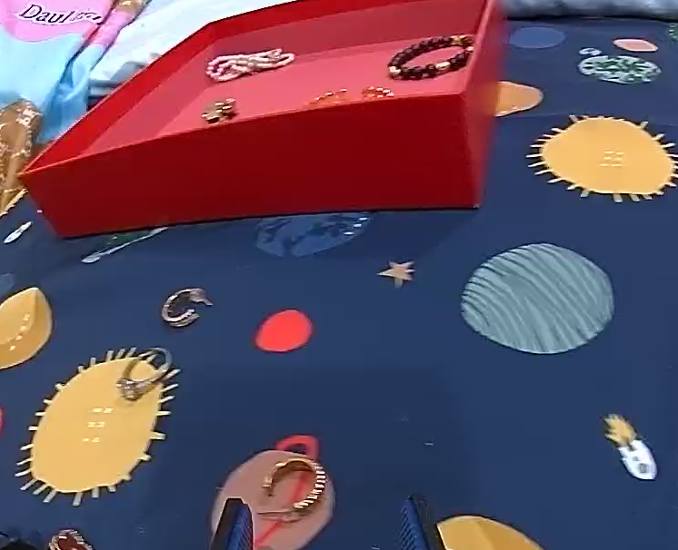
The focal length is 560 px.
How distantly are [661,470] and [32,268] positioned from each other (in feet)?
1.038

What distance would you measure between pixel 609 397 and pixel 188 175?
193 mm

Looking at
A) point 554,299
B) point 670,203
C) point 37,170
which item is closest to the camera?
point 554,299

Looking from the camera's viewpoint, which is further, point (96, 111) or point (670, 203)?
point (96, 111)

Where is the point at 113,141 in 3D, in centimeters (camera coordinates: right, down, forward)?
(-14.7, -9.4, 34.8)

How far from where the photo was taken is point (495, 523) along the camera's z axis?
124 millimetres

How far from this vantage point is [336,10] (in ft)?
1.330

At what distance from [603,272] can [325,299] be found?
98 millimetres

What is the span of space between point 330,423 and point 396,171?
10.3cm

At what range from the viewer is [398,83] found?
34.1cm

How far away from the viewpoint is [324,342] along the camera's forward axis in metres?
0.187

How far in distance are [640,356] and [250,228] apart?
0.166 meters

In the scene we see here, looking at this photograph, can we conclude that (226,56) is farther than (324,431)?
Yes

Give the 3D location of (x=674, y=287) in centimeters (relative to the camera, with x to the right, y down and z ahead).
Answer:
(11.2, 0.0, 16.5)

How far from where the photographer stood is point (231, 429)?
17.0cm

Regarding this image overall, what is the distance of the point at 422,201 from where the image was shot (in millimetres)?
222

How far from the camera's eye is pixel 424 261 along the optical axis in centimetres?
20.4

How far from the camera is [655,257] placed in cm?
17.7

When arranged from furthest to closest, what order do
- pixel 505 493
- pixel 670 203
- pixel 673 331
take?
pixel 670 203 → pixel 673 331 → pixel 505 493

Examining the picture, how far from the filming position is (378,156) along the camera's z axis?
0.699 feet

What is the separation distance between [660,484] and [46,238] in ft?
1.106

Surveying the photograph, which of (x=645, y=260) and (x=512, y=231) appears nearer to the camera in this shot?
(x=645, y=260)

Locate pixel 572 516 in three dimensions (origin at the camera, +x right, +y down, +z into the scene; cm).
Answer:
(5.8, 5.7, 12.0)
